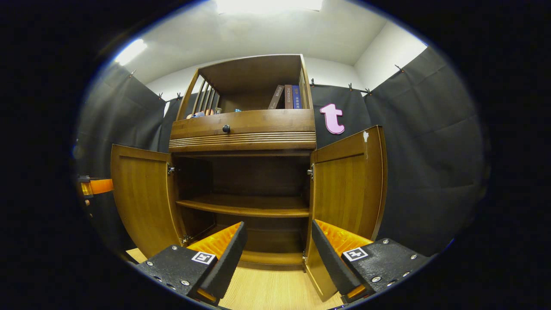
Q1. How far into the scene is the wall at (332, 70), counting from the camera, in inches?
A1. 74.3

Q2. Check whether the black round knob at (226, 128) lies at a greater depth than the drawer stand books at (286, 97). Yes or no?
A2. No

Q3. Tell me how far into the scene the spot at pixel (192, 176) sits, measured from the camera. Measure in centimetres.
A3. 61.8

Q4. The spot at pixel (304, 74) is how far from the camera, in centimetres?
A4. 52.1

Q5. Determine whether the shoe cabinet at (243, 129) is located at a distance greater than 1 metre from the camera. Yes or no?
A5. No

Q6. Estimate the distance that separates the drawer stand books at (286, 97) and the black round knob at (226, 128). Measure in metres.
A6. 0.454

